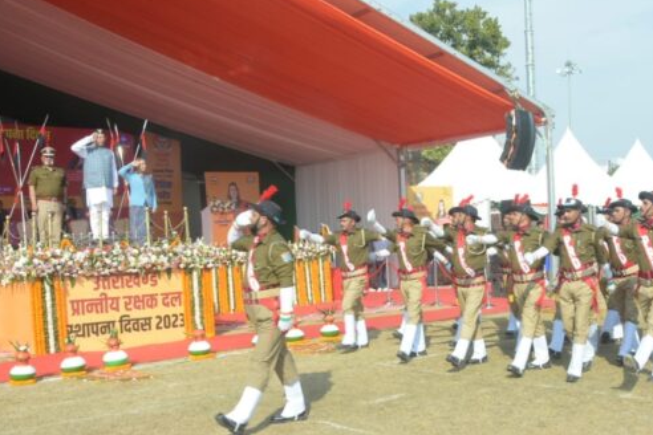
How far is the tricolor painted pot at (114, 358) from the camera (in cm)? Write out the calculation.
Edge pixels: (102, 360), (130, 360)
True size ≈ 36.3 cm
Size in the image = 130 - 102 = 28 px
Focal length ≈ 740 px
Depth = focal length * true size / size in the image = 740 * 36.3 / 28 = 959.4 cm
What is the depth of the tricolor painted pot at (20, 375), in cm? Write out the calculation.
Edge pixels: (8, 374), (36, 374)
True size ≈ 33.4 cm
Size in the image = 36 - 8 = 28 px
Depth = focal length * true size / size in the image = 740 * 33.4 / 28 = 882.7 cm
